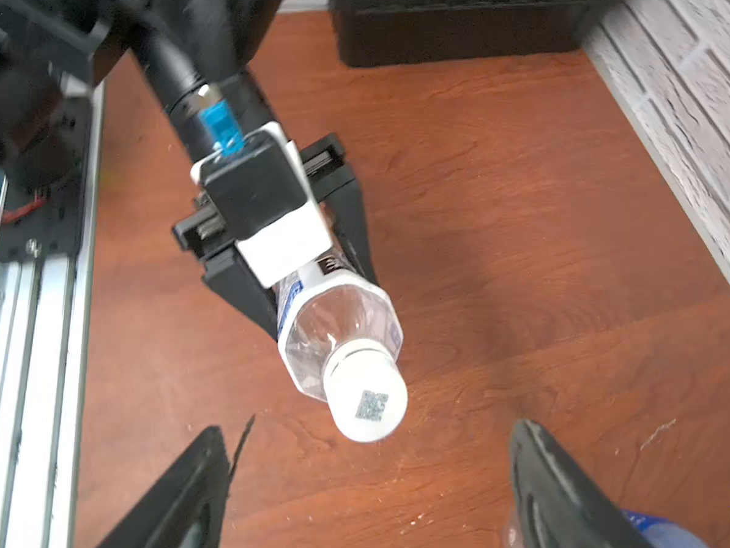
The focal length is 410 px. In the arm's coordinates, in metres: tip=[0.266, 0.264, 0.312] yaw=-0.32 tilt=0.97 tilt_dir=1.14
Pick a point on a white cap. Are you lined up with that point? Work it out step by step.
White cap: at (364, 383)
Spot straight below the gripper: (323, 453)
Offset right in the picture ≈ 0.004 m
Offset up in the picture ≈ 0.020 m
Picture right, in the arm's axes = (cos(yaw), sin(yaw)) = (cos(-0.32), sin(-0.32)) = (0.949, -0.315)
Picture up, in the arm's axes = (-sin(yaw), cos(yaw)) = (0.315, 0.949)
Move = offset right × picture right + offset up × picture up = 0.004 × (0.949, -0.315) + 0.020 × (0.315, 0.949) = (0.010, 0.018) m
Target = tip + move = (0.266, 0.264) + (0.010, 0.018) = (0.276, 0.282) m
Distance to move = √(0.010² + 0.018²) = 0.021 m
Lined up (within 0.02 m)? 0.021 ≥ 0.02, so no
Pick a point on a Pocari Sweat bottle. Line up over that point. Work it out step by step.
Pocari Sweat bottle: at (339, 332)
Spot straight below the gripper: (323, 453)
Offset right in the picture ≈ -0.006 m (measured parallel to the ground, though from here the point appears right of the landing spot)
Offset up in the picture ≈ 0.040 m
Picture right, in the arm's axes = (cos(yaw), sin(yaw)) = (cos(-0.32), sin(-0.32)) = (0.949, -0.315)
Picture up, in the arm's axes = (-sin(yaw), cos(yaw)) = (0.315, 0.949)
Move = offset right × picture right + offset up × picture up = -0.006 × (0.949, -0.315) + 0.040 × (0.315, 0.949) = (0.007, 0.040) m
Target = tip + move = (0.266, 0.264) + (0.007, 0.040) = (0.273, 0.304) m
Distance to move = √(0.007² + 0.040²) = 0.041 m
Lined up already (within 0.02 m)? 0.041 ≥ 0.02, so no
